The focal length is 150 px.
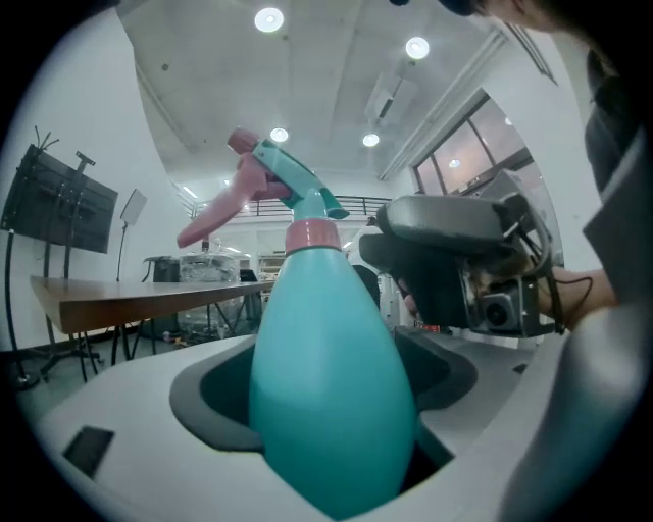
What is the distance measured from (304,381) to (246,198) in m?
0.155

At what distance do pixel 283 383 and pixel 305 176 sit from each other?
16.2cm

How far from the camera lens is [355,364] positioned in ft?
0.153

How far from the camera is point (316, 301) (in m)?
0.062

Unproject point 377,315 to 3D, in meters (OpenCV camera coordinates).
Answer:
(0.021, 0.024, 0.061)

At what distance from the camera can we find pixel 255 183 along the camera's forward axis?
0.137 metres

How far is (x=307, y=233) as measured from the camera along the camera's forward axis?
0.087 m

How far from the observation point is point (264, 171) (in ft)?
0.476

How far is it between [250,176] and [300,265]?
4.97 inches

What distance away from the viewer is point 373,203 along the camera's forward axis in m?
4.947

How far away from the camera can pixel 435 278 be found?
0.102 metres

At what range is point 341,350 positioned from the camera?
4.9cm

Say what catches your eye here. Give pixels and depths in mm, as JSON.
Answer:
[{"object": "bottle", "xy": [327, 378], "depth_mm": 43}]

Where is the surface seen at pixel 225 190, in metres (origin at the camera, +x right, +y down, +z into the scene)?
(-0.103, -0.071, 0.133)

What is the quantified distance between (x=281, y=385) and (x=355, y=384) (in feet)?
0.087
